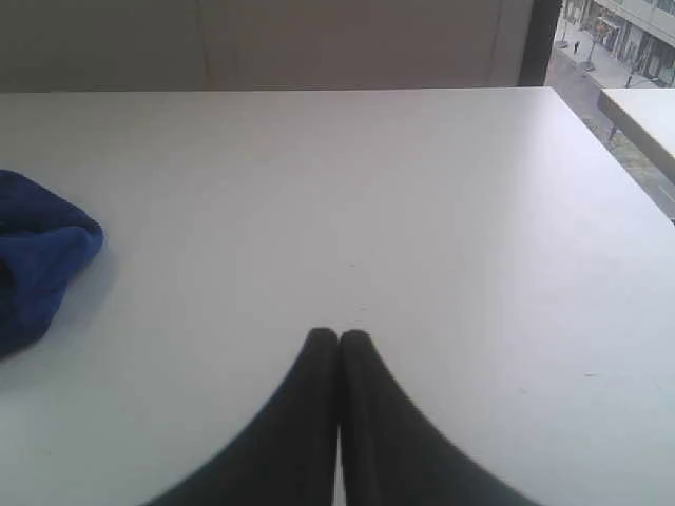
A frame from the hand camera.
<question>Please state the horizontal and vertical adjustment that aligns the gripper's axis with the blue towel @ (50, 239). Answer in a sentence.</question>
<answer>Move the gripper 18 cm to the left and 5 cm down.</answer>
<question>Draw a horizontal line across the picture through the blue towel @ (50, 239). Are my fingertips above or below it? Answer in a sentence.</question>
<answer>In the picture, the fingertips are below the blue towel @ (50, 239).</answer>
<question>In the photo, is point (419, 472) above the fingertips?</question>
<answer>No.</answer>
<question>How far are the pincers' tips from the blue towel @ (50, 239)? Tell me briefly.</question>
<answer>Something like 29 cm.</answer>
